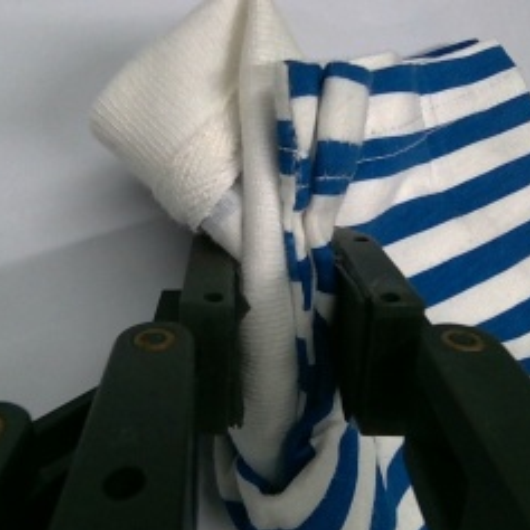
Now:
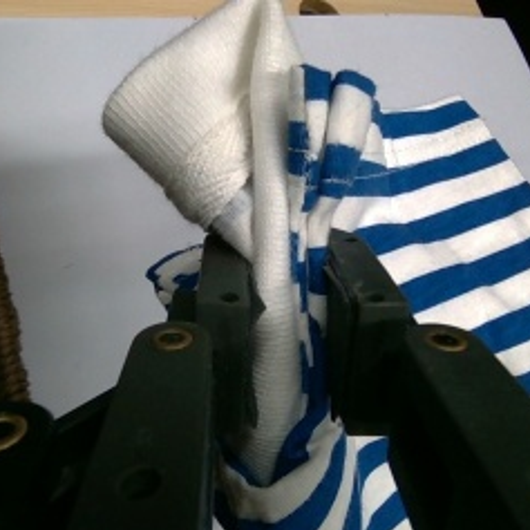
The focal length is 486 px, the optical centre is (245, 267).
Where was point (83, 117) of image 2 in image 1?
out of view
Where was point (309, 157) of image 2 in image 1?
moved
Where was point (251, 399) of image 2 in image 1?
on the gripper
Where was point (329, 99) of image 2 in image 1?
moved
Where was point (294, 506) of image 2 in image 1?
moved
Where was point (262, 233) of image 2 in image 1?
moved
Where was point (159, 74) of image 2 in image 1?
moved
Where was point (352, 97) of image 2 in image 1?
moved
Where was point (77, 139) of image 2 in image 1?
out of view
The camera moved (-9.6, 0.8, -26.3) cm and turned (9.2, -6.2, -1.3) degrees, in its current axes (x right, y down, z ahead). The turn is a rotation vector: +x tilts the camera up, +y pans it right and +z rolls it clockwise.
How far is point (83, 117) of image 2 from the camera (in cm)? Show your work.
Same point in image 1: out of view, so can't triangulate
Depth ≈ 31.4 cm
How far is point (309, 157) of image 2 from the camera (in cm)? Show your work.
Same point in image 1: it moved, so can't triangulate
Depth ≈ 9.7 cm
